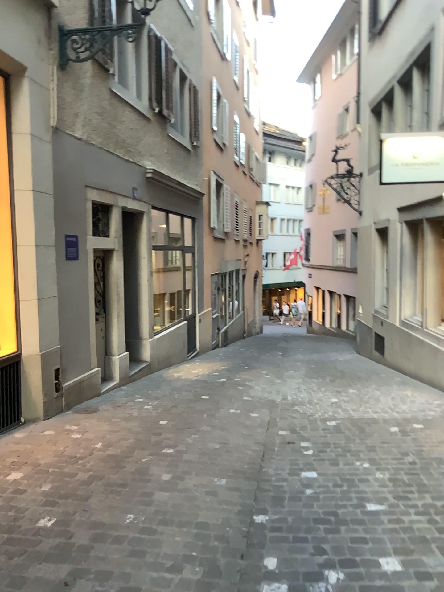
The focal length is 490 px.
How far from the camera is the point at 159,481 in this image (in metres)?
3.34

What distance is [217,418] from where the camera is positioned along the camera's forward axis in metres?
4.98

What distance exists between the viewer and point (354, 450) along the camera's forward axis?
4004 millimetres

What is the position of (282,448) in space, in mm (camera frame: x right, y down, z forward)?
(512, 1333, 4105)

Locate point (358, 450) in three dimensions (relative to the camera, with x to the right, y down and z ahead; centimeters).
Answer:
(112, 132, 400)

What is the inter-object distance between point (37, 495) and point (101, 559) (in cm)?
90

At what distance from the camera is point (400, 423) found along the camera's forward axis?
15.6ft

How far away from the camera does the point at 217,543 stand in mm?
2572

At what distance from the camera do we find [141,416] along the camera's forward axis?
4.95 metres

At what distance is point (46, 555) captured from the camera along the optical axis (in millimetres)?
2414

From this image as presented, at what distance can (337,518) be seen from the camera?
2.86 m

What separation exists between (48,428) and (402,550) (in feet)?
10.5

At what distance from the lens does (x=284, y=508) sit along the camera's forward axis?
2994mm

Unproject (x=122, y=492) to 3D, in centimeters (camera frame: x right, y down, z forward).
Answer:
(-63, 130, 314)
